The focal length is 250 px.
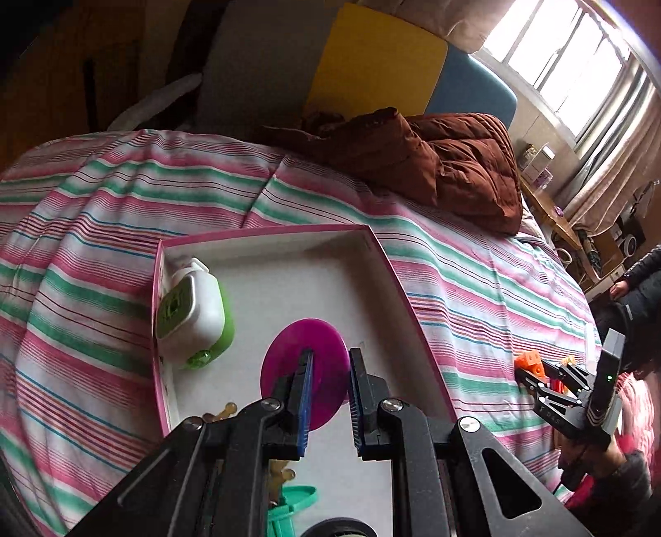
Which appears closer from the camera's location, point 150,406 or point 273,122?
point 150,406

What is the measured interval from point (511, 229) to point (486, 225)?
9.8 centimetres

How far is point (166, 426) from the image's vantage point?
0.106 m

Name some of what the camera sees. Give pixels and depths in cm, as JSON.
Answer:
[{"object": "white-and-green gadget", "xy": [191, 313], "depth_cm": 11.9}, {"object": "pink-rimmed tray", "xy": [264, 237], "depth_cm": 20.0}, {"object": "striped bed", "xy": [474, 289], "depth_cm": 29.2}, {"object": "purple disc", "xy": [326, 343], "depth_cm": 11.3}]

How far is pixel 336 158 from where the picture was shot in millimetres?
303

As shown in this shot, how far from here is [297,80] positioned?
1.911ft

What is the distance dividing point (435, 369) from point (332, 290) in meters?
0.107

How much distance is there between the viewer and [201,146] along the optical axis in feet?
0.911

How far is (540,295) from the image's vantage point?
0.370 metres

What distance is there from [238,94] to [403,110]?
21.23 inches

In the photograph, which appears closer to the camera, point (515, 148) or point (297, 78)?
point (297, 78)

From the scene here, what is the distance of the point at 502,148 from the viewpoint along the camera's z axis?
0.420 metres

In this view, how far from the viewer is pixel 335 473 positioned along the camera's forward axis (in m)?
0.140

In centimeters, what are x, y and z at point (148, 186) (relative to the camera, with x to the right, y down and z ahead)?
(-20.8, -11.8, 22.1)

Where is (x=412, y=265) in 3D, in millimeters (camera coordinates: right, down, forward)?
(90, -25, 260)

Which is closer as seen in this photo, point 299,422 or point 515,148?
point 299,422

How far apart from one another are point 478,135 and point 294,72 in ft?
1.831

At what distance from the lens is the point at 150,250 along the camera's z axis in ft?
0.615
